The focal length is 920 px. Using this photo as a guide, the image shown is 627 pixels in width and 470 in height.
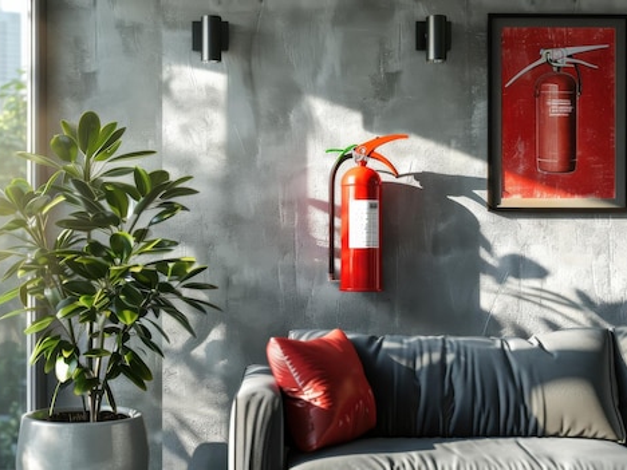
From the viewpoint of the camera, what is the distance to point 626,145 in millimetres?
4199

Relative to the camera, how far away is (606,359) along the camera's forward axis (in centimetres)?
381

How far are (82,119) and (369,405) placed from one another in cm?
153

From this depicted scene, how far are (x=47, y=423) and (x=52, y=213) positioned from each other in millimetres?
1169

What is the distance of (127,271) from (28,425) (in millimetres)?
669

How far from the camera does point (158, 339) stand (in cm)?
415

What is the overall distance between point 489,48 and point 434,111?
0.37 metres

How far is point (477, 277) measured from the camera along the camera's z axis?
13.7 ft

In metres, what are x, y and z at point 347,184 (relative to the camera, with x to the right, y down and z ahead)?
(0.15, -0.22, 3.98)

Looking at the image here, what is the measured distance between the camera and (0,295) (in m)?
3.48

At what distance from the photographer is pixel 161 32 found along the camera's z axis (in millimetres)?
4138

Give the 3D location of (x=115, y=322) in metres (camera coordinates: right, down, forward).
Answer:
(-0.75, 0.33, 3.45)

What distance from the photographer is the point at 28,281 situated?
3359mm

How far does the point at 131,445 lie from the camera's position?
3.37 meters

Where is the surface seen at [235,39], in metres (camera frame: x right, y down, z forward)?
(-0.35, -0.88, 4.13)

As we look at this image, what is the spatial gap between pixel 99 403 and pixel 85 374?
0.18m

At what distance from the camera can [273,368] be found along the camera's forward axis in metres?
3.48

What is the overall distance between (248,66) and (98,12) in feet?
2.39
